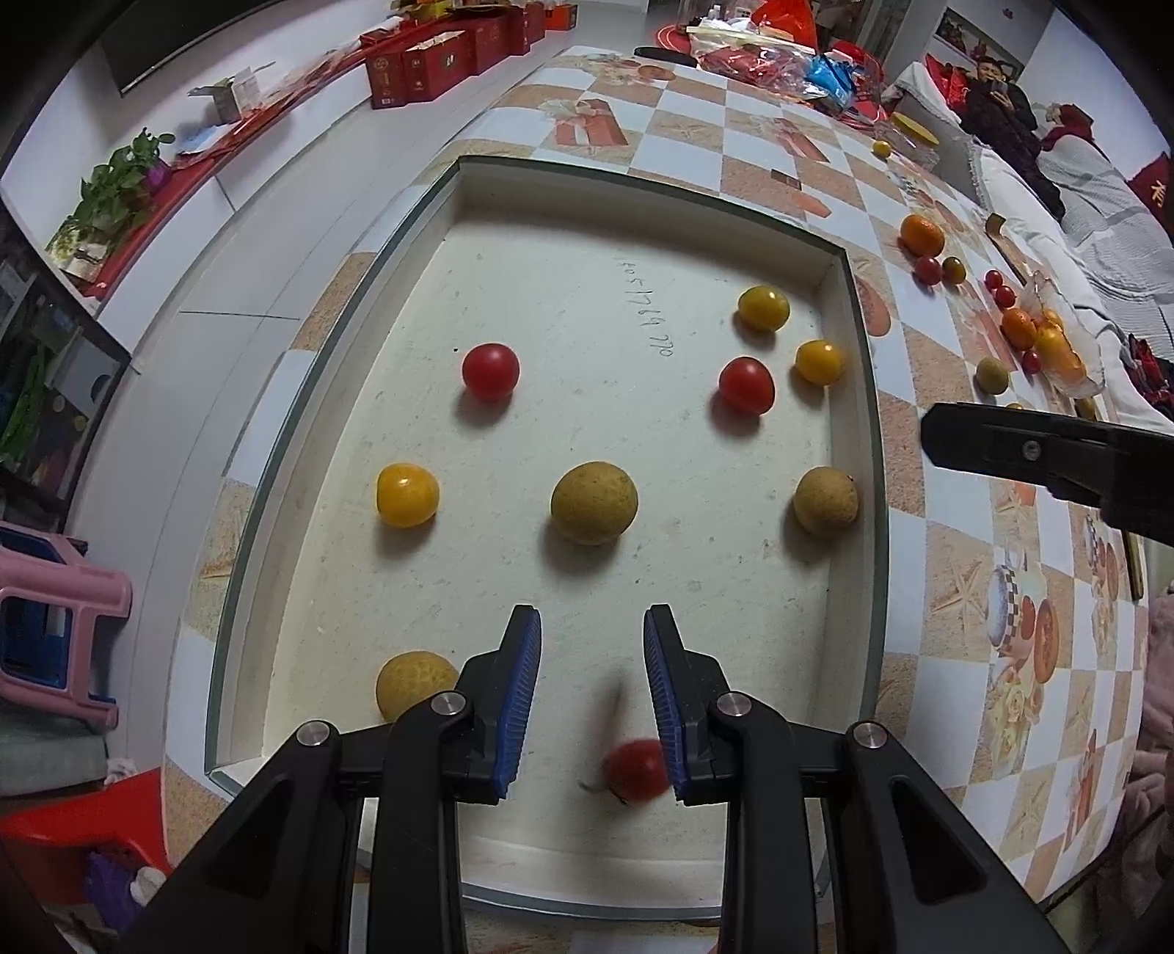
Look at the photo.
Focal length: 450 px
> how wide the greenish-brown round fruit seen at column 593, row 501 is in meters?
0.028m
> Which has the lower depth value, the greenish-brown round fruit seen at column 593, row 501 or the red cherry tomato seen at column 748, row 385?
the greenish-brown round fruit
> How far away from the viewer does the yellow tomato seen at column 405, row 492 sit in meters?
0.137m
